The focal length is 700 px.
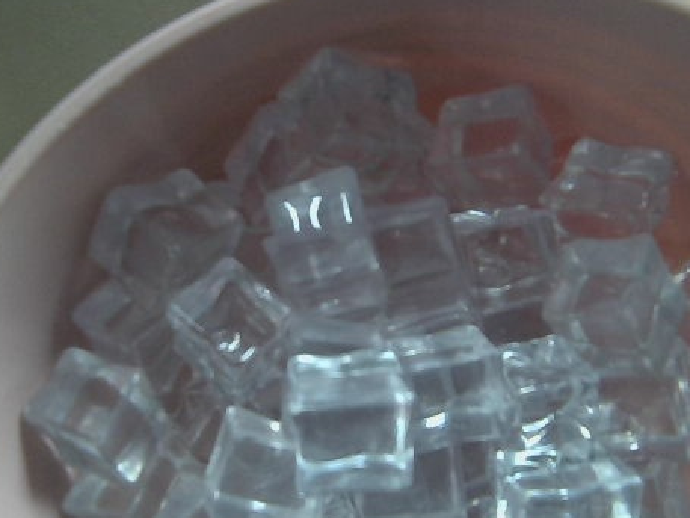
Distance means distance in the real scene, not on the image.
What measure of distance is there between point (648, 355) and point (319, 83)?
0.303 feet

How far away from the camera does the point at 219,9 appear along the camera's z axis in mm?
112

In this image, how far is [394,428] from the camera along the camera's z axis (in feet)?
0.437

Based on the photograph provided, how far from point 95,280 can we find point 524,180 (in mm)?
102

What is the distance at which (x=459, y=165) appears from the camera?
164 mm

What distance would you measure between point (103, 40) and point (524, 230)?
0.135 m

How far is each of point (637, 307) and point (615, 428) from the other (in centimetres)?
2.8

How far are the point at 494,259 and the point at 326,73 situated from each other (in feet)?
0.192

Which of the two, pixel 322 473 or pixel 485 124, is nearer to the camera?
pixel 322 473

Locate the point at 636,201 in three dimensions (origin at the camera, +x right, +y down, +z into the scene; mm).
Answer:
(68, -13, 163)

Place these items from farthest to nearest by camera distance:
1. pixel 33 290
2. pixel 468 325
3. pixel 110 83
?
pixel 468 325
pixel 33 290
pixel 110 83

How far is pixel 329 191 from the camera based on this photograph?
145 mm

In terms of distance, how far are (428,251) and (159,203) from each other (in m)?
0.062

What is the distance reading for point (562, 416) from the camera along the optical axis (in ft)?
0.505

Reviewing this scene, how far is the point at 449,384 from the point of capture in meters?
0.153

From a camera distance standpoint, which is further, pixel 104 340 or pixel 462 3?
pixel 104 340

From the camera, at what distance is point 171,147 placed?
14.8 centimetres

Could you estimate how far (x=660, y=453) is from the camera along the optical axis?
0.522 ft

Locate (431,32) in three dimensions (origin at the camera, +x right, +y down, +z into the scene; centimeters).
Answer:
(1.7, -4.4, 13.6)

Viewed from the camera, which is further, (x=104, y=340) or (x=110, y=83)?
(x=104, y=340)

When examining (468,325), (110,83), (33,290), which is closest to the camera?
(110,83)

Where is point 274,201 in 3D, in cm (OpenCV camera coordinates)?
(-1.5, -1.2, 14.5)

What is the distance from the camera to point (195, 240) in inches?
6.16
